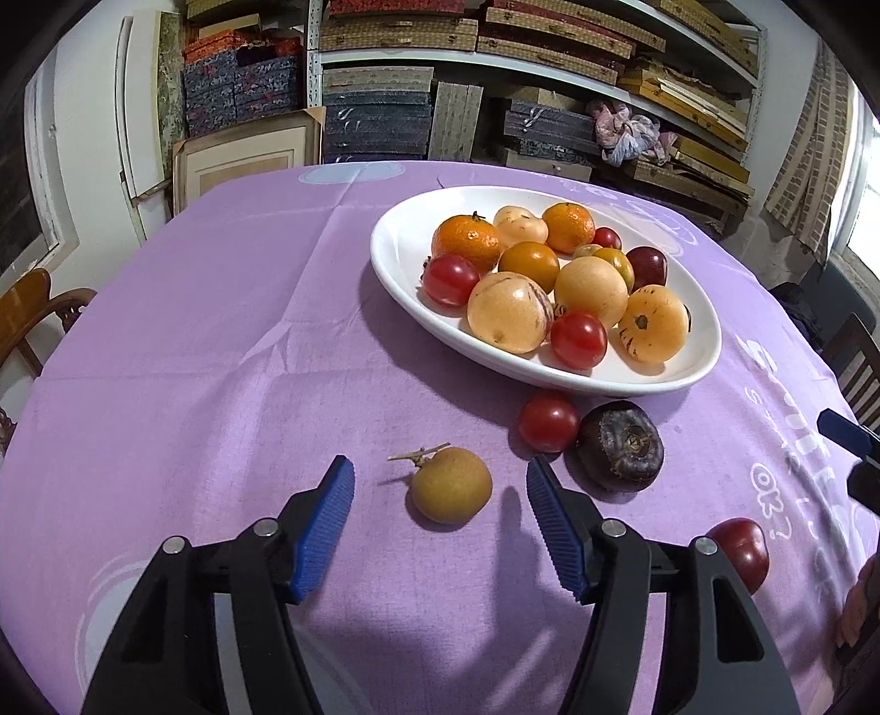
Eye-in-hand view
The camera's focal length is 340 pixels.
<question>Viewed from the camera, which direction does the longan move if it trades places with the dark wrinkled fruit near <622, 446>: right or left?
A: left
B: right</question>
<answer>B</answer>
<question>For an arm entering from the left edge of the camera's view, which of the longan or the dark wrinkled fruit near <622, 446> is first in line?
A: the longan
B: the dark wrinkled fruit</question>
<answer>A</answer>
